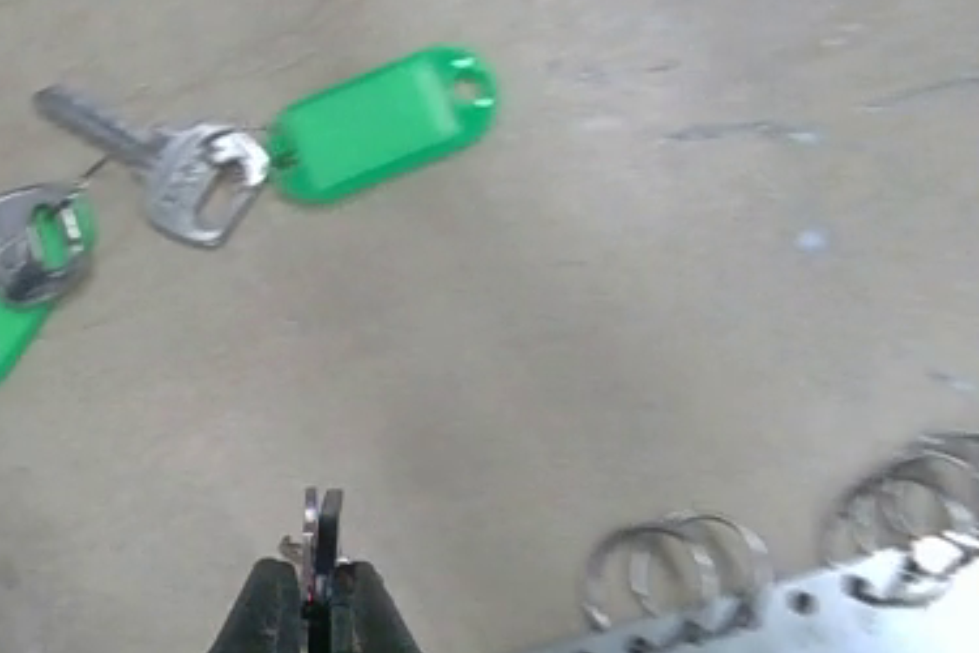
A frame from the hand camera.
depth at the green tag near <403, 116> = 0.226 metres
width across the green tag near <403, 116> = 0.021 metres
approx. length of the green tag near <403, 116> = 0.046 metres
